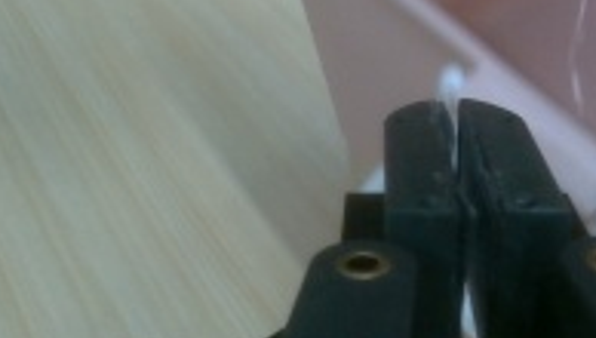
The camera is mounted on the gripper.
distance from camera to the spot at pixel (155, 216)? 0.262m
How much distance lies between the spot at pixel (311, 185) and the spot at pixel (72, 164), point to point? 0.099m
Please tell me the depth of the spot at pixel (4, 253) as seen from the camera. 0.268m
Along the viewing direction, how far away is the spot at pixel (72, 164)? 0.282m
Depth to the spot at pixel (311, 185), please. 0.254m
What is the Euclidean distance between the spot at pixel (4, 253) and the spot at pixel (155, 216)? 0.057m
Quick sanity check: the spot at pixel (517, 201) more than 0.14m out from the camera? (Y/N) N
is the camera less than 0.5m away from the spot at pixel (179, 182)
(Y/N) Y
